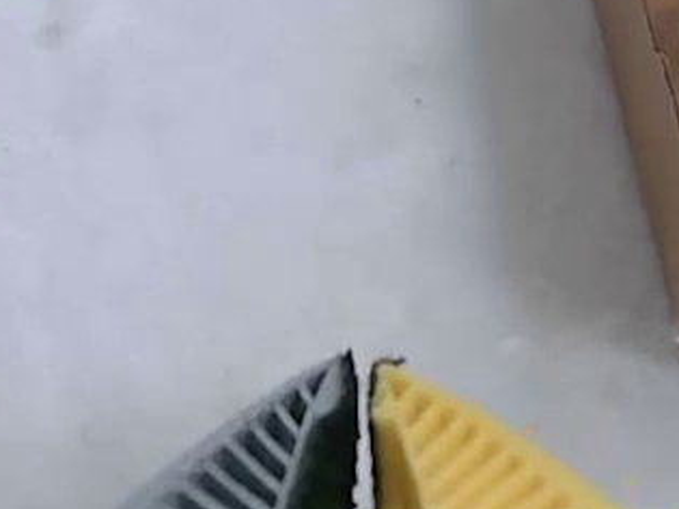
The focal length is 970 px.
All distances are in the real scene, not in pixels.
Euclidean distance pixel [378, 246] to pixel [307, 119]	4.5 centimetres
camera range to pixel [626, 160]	22.5 centimetres
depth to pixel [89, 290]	23.2 centimetres
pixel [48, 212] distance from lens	24.7 centimetres
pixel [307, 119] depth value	24.9 centimetres
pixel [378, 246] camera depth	22.4 centimetres
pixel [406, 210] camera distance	22.8 centimetres
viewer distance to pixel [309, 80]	25.6 centimetres
